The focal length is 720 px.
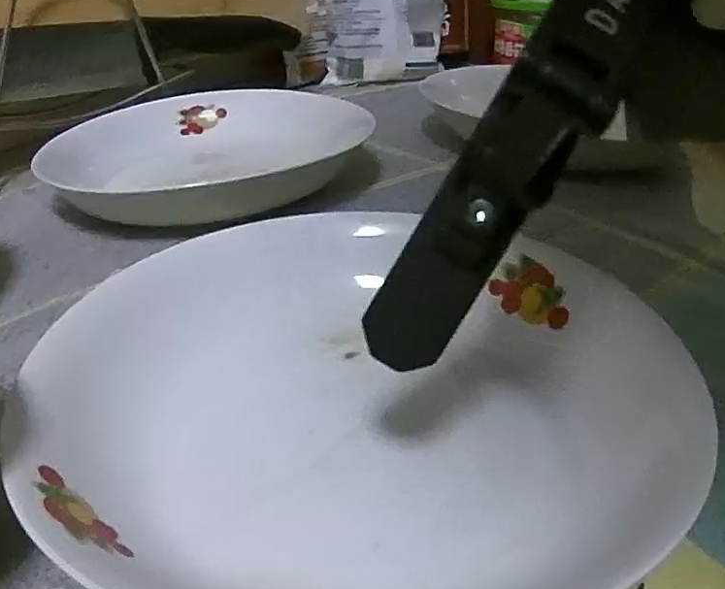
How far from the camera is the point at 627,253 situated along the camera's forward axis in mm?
323

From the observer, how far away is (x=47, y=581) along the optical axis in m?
0.158

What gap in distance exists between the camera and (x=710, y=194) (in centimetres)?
20.1

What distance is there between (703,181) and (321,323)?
0.131 m

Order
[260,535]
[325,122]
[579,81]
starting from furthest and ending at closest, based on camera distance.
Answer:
[325,122]
[260,535]
[579,81]

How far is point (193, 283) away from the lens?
0.809 feet

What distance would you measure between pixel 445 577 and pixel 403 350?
52mm

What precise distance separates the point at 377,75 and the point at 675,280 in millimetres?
366

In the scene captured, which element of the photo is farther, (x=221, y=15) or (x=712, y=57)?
(x=221, y=15)

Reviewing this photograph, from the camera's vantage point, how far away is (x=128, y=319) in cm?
22.8

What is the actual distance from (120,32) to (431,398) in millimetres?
355

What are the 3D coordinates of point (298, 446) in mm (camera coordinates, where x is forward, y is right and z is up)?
(197, -17, -41)

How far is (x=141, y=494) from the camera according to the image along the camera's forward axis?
17.7cm

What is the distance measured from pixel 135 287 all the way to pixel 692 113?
0.183 meters

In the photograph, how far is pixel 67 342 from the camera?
0.206 meters

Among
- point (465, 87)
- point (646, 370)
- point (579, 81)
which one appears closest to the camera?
point (579, 81)

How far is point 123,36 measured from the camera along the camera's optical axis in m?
0.445

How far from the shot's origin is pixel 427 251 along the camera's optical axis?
0.155 meters

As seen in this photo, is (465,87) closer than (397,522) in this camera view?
No

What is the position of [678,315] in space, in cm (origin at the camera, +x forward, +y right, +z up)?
(27.2, 12.5, -0.5)

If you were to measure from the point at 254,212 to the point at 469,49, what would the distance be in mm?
408

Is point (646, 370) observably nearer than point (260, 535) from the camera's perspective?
No

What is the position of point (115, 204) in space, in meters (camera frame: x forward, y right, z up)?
(0.316, -0.110, 0.043)
